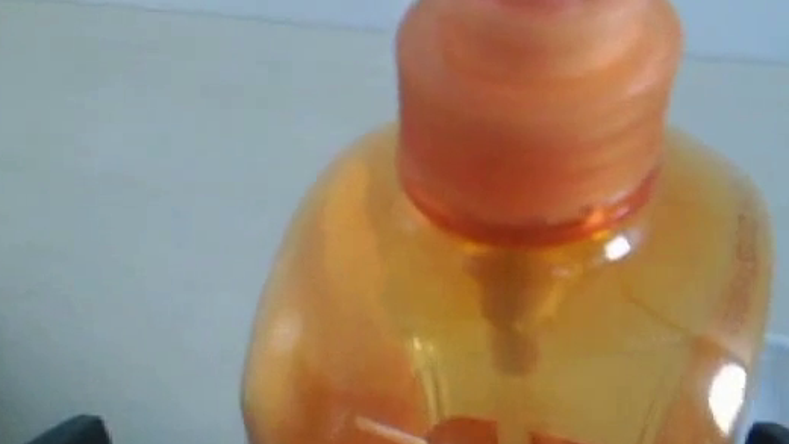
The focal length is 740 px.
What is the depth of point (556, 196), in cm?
43.1
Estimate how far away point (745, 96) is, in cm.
48.5
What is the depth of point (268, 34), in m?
0.57
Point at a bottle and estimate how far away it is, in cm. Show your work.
Pixel: (514, 311)
Edge pixels: (288, 233), (748, 390)
Span in the image = sqrt((748 - 288)^2 + (390 - 233)^2) = 486 px
Real span: about 24.7 cm
Depth = focal length * real span / span in the image = 740 * 24.7 / 486 = 37.6 cm
